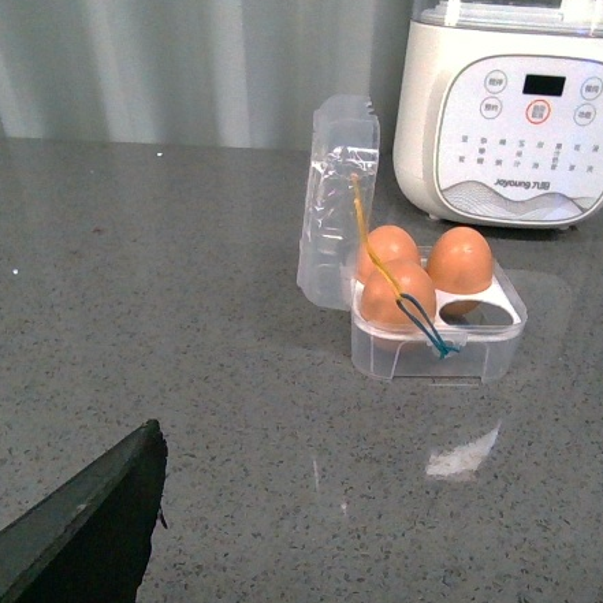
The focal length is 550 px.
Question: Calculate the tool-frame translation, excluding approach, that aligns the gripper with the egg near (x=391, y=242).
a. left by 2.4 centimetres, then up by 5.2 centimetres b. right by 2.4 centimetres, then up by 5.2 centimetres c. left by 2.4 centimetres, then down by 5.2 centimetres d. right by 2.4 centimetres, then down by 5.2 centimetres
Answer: d

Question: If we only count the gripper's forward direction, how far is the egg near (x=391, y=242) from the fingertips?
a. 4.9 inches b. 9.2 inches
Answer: b

